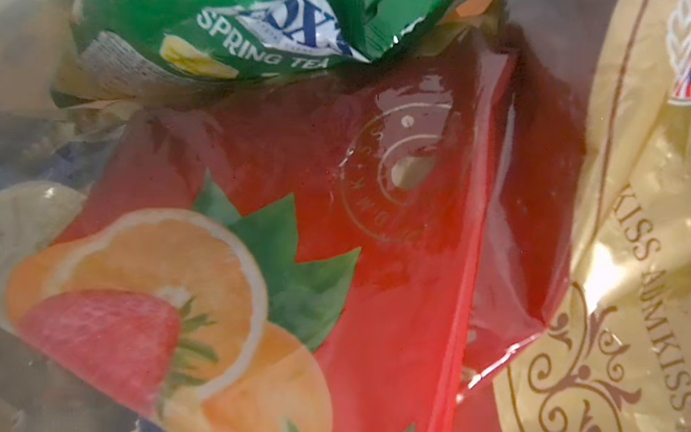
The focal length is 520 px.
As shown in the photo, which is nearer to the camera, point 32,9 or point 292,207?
point 292,207

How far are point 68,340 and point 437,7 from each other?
111mm

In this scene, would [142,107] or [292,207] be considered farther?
[142,107]

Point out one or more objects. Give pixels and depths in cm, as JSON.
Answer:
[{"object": "red fruit packet", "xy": [310, 254], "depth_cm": 10.7}]

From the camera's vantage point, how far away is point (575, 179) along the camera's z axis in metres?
0.10

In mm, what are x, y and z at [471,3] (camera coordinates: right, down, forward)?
(36, -56, 143)

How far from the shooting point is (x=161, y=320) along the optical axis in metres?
0.11

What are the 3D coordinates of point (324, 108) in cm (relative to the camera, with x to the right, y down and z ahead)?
(-0.4, -2.4, 12.6)

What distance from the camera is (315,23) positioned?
0.416 ft

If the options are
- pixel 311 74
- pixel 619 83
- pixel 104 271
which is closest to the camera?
pixel 619 83

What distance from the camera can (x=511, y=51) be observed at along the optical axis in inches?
4.30

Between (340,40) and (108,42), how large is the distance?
55mm

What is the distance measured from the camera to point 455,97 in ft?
0.36

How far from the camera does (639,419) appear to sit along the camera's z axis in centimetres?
11.3

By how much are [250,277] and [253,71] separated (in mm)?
55

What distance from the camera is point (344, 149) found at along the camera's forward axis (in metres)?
0.12

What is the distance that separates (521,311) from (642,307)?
0.125 feet

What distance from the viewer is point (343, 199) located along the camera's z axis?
111 mm
